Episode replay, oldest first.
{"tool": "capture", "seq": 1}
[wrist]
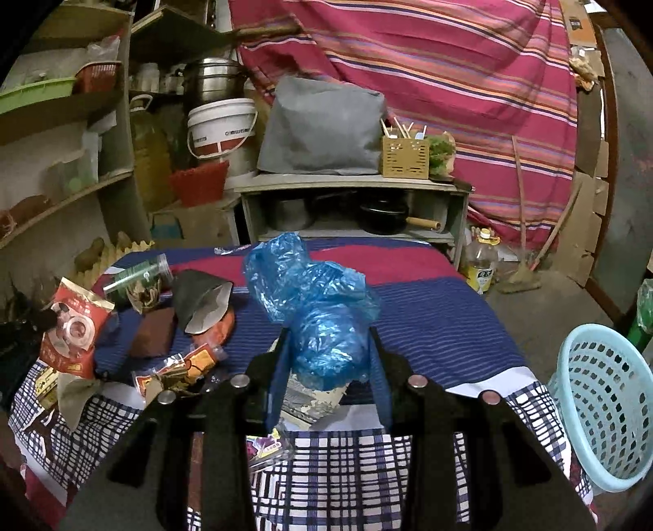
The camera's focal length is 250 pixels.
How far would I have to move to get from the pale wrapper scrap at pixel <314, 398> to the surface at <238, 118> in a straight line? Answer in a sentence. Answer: The real-world distance between the pale wrapper scrap at pixel <314, 398> and the surface at <238, 118> is approximately 0.991 m.
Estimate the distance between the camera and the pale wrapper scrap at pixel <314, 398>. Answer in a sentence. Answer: The camera sees the pale wrapper scrap at pixel <314, 398> at a depth of 0.178 m.
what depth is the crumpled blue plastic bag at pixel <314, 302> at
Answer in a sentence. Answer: The crumpled blue plastic bag at pixel <314, 302> lies at roughly 0.131 m from the camera.
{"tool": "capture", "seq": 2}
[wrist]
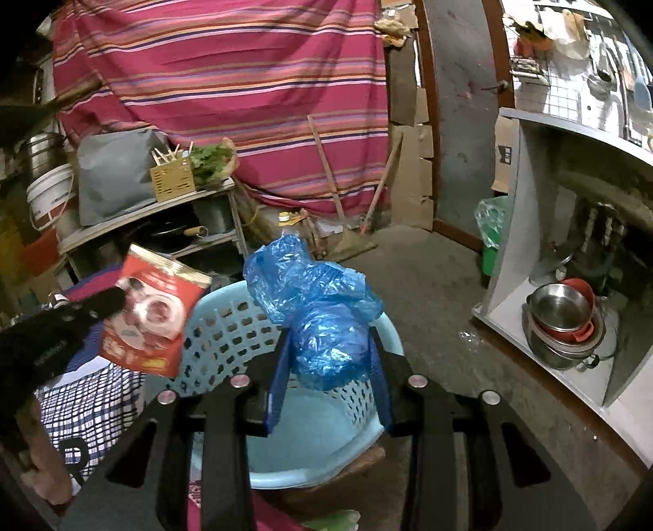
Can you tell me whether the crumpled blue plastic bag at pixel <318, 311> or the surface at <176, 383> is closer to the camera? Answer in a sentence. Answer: Of the crumpled blue plastic bag at pixel <318, 311> and the surface at <176, 383>, the lower depth value goes to the crumpled blue plastic bag at pixel <318, 311>.
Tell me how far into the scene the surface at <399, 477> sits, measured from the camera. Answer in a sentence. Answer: Seen from the camera, the surface at <399, 477> lies at a depth of 0.427 m.
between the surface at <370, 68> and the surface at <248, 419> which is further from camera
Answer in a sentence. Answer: Seen from the camera, of the surface at <370, 68> and the surface at <248, 419> the further one is the surface at <370, 68>.
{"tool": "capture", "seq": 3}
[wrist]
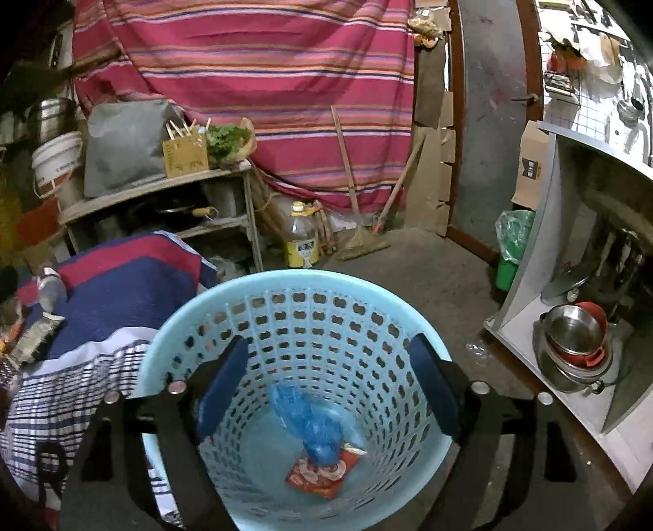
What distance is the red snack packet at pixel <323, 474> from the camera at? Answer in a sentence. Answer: The distance between the camera and the red snack packet at pixel <323, 474> comes out to 0.255 m.
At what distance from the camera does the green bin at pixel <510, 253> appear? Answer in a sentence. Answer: The green bin at pixel <510, 253> sits 0.725 m from the camera.
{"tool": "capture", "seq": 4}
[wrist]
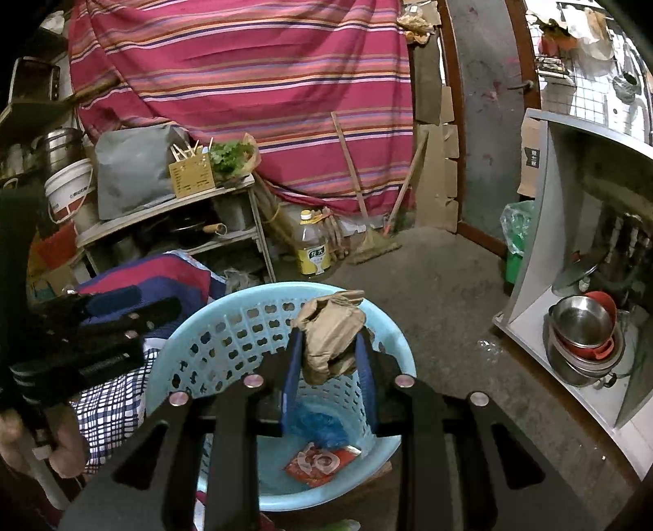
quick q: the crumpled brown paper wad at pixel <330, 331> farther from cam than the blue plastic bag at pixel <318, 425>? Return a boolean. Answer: False
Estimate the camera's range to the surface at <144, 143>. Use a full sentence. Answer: The distance between the camera and the surface at <144, 143> comes out to 0.650 m.
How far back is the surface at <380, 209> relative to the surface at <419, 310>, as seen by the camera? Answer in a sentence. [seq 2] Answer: The front-to-back separation from the surface at <419, 310> back to the surface at <380, 209> is 0.606 m.
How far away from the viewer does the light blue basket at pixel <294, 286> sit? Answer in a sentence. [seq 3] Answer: The light blue basket at pixel <294, 286> appears at a camera distance of 0.276 m.
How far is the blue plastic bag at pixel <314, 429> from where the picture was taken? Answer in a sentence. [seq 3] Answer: The distance between the lens and the blue plastic bag at pixel <314, 429> is 0.296 m.
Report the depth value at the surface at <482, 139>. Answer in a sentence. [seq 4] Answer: The distance from the camera to the surface at <482, 139> is 1.048 m.
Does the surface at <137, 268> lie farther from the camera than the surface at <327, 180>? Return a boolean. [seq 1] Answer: False
